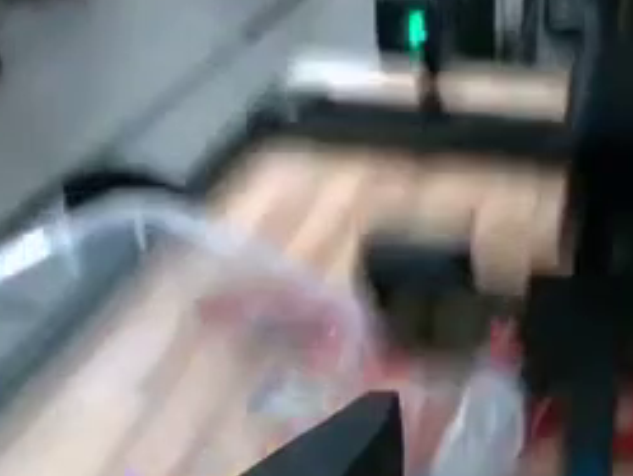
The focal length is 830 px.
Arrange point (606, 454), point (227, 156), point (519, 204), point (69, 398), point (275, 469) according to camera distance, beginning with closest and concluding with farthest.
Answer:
point (275, 469) → point (606, 454) → point (69, 398) → point (519, 204) → point (227, 156)

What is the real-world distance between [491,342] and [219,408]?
29.5 cm

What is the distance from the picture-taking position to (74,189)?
720mm

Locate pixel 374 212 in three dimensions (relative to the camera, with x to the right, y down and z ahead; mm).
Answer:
(51, -21, 692)

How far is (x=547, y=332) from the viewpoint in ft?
0.720

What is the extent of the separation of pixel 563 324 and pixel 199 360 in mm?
382

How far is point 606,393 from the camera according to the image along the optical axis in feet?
0.678

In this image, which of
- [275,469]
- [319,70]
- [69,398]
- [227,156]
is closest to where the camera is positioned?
[275,469]

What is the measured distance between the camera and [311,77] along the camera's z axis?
906mm

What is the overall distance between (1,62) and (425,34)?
2.064 metres

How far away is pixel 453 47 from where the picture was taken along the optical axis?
6.508 feet

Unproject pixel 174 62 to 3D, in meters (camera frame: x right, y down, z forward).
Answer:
(-0.525, -0.676, 3.442)

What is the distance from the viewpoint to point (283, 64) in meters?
3.290

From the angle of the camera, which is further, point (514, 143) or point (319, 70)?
point (319, 70)

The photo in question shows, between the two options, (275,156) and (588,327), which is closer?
(588,327)

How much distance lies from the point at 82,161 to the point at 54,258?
2.479m

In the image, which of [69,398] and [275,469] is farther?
[69,398]

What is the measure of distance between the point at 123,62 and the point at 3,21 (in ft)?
2.675

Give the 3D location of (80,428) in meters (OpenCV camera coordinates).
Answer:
(-0.138, 0.116, 0.530)

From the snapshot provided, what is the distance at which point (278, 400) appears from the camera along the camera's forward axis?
1.707 feet

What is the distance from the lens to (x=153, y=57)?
11.445ft

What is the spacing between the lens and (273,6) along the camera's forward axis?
383.3 cm

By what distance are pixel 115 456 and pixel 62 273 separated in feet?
0.431
